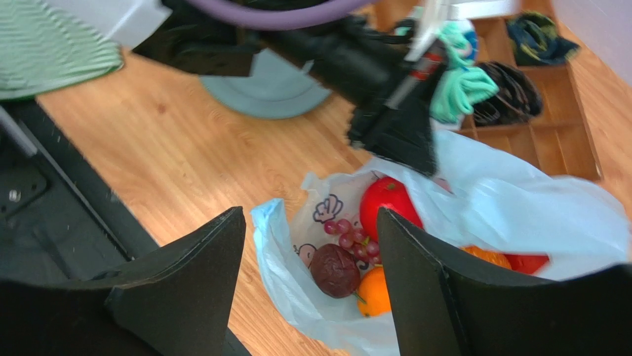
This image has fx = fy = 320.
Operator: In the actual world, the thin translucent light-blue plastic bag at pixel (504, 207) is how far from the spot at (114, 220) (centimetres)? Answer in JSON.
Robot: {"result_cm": 43.4}
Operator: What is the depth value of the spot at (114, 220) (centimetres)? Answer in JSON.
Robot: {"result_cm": 41.0}
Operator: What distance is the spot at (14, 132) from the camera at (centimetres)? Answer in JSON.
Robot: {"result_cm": 41.0}
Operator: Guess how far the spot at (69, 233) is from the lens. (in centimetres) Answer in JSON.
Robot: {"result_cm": 39.7}
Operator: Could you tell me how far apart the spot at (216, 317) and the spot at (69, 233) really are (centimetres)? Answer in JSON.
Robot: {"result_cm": 40.2}
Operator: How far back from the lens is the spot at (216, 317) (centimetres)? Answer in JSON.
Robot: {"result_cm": 10.3}
